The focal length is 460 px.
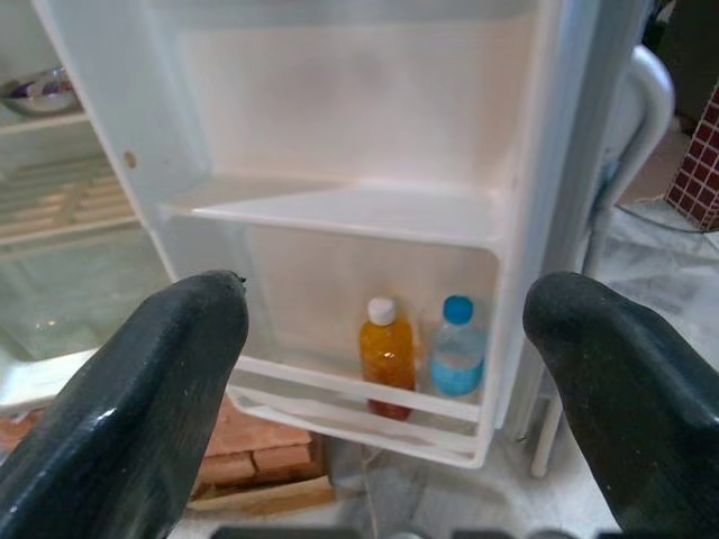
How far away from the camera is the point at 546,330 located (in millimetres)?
94

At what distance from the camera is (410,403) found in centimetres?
52.8

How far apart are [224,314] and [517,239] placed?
0.300 meters

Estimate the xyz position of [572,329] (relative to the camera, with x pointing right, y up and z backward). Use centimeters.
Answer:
(3.9, -1.1, -8.5)

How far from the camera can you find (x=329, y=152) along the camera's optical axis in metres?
0.416

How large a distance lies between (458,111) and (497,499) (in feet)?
2.236

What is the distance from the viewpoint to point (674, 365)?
2.52 inches

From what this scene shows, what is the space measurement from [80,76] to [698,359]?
0.421 meters

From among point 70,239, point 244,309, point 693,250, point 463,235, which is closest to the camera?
point 244,309

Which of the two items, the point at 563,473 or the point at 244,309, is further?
the point at 563,473

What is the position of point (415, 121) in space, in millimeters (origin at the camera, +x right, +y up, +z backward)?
(42, 121, -376)

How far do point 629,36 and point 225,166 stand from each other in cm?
35.5

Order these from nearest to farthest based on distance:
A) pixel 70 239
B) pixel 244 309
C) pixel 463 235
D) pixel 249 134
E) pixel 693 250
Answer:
pixel 244 309, pixel 463 235, pixel 249 134, pixel 70 239, pixel 693 250

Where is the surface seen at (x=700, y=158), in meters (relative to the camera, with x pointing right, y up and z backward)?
(0.926, 0.303, -1.255)

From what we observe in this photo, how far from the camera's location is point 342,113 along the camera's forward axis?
0.390m

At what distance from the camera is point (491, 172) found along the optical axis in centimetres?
37.4

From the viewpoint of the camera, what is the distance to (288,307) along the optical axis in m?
0.585

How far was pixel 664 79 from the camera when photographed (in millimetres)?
397

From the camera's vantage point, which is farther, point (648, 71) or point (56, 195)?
point (56, 195)

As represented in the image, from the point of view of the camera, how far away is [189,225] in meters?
0.467

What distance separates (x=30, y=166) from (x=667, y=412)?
1.031 meters

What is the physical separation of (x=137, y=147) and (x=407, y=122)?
0.238 meters
